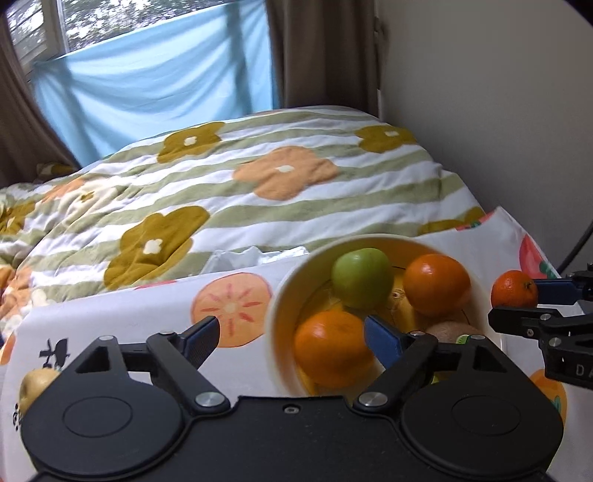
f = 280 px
what depth is point x=285, y=217 at
Answer: Approx. 630 millimetres.
Taking point x=334, y=246 as the reference, how far behind it is point x=273, y=197 in depth?
Answer: Approx. 422 millimetres.
Say the depth of point x=85, y=183.
Answer: Approx. 831 millimetres.
What is the depth value of point x=197, y=118?
Answer: Approx. 1285 millimetres.
quick q: point x=292, y=68 farther from cam than point x=236, y=267? (Y/N)
Answer: Y.
how far is it point x=197, y=118 to point x=85, y=183
Answer: Approx. 706 millimetres.
Not the pixel distance, the real one: how far is point x=334, y=246 from point x=292, y=68?
Answer: Approx. 1200 millimetres.
